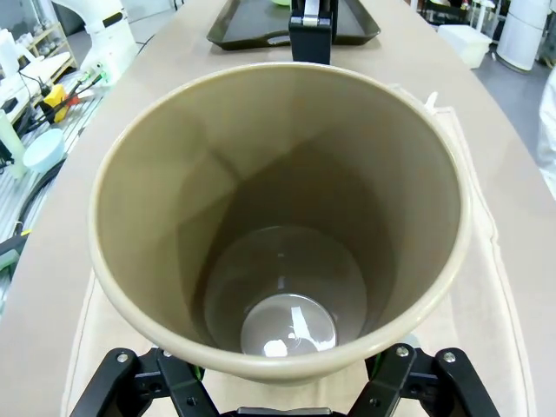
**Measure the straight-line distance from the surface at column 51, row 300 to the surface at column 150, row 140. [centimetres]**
23.9 cm

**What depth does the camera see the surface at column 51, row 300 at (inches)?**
9.2 in

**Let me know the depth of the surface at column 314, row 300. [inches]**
7.0 in

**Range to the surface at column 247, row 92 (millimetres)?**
118 mm

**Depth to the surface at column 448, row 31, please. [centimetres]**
186.7 cm

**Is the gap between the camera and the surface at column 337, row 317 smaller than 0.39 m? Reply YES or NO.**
YES

